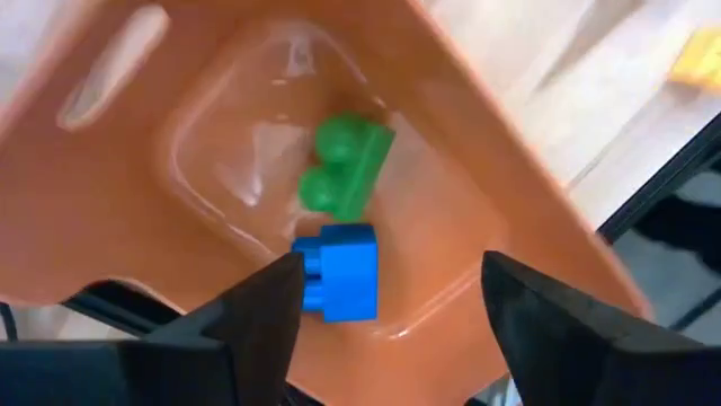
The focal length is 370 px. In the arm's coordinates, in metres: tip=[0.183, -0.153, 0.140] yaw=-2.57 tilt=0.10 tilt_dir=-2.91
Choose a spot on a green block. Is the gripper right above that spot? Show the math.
Green block: pixel (354, 141)
Spot straight below the gripper: (360, 161)
Offset right in the picture ≈ -0.003 m
Offset up in the picture ≈ 0.012 m
Picture right, in the arm's axes = (cos(yaw), sin(yaw)) = (cos(-2.57), sin(-2.57)) = (-0.841, -0.541)
Picture up, in the arm's axes = (-sin(yaw), cos(yaw)) = (0.541, -0.841)
Move = offset right × picture right + offset up × picture up = -0.003 × (-0.841, -0.541) + 0.012 × (0.541, -0.841) = (0.009, -0.008) m
Target = tip + move = (0.183, -0.153) + (0.009, -0.008) = (0.192, -0.161) m
Distance to move = √(0.009² + (-0.008)²) = 0.012 m
Lined up (within 0.02 m)? 0.012 < 0.02, so yes
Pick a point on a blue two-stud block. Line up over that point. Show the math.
Blue two-stud block: pixel (341, 252)
Spot straight below the gripper: (360, 161)
Offset right in the picture ≈ -0.014 m
Offset up in the picture ≈ -0.055 m
Picture right, in the arm's axes = (cos(yaw), sin(yaw)) = (cos(-2.57), sin(-2.57)) = (-0.841, -0.541)
Picture up, in the arm's axes = (-sin(yaw), cos(yaw)) = (0.541, -0.841)
Move = offset right × picture right + offset up × picture up = -0.014 × (-0.841, -0.541) + (-0.055) × (0.541, -0.841) = (-0.018, 0.054) m
Target = tip + move = (0.183, -0.153) + (-0.018, 0.054) = (0.165, -0.099) m
Distance to move = √((-0.018)² + 0.054²) = 0.057 m
Already lined up (within 0.02 m)? 0.057 ≥ 0.02, so no
